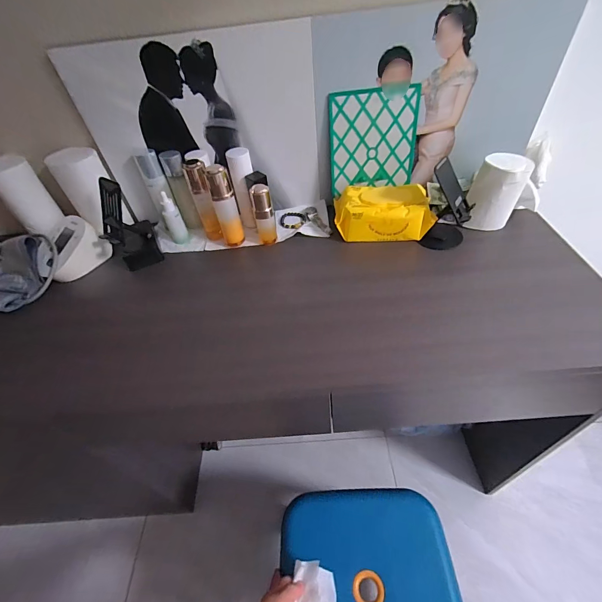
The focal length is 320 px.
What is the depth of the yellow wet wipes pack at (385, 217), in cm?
65.7
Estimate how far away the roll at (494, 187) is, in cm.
61.6
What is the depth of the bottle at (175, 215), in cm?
68.2
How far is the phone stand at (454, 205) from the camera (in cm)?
60.6
